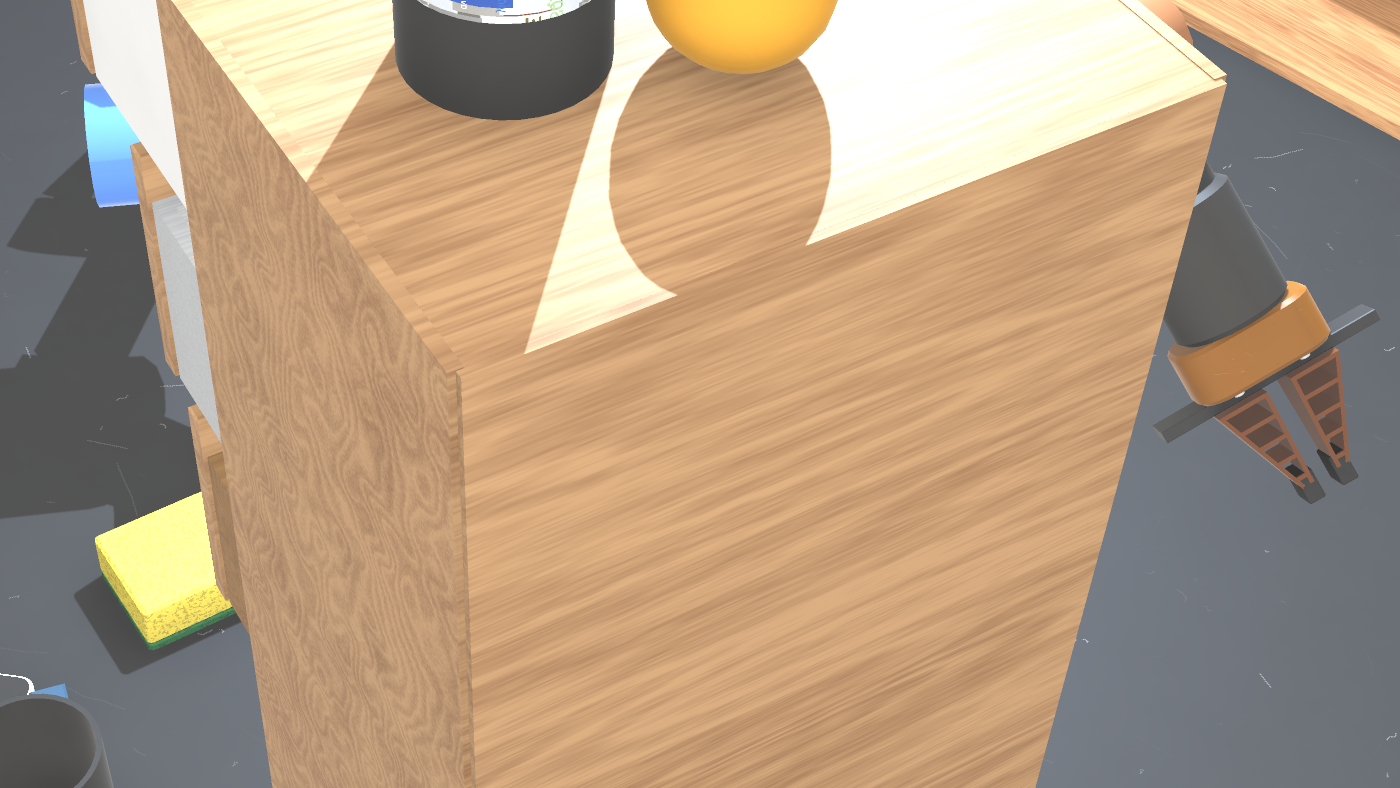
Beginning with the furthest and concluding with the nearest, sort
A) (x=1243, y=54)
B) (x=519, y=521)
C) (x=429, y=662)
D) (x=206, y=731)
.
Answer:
(x=1243, y=54), (x=206, y=731), (x=429, y=662), (x=519, y=521)

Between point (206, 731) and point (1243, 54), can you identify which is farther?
point (1243, 54)

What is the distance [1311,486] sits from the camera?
1047 millimetres

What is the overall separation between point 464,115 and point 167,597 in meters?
0.613

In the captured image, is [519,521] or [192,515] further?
[192,515]

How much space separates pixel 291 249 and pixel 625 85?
12.8 cm

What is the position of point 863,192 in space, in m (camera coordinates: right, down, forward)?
(0.054, -0.066, 0.748)

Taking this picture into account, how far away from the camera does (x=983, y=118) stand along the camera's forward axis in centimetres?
77.8

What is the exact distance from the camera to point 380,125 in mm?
759

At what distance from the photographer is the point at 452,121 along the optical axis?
2.503 ft

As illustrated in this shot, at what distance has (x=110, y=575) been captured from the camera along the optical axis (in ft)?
4.345

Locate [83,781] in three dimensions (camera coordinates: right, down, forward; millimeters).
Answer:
(-311, 195, 1143)

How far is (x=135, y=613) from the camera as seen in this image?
1.304 metres

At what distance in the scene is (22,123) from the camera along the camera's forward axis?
1.636m

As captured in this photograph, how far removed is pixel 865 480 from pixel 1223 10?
106.4cm

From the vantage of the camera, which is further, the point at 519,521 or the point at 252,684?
the point at 252,684

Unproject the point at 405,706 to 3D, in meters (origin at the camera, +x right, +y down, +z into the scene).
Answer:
(-0.113, 0.120, 0.868)

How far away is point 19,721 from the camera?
1.187m

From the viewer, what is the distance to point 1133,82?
797 mm

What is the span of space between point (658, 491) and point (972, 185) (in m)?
0.148

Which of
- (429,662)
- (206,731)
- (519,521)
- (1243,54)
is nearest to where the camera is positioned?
(519,521)

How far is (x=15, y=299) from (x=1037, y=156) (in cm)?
93.7
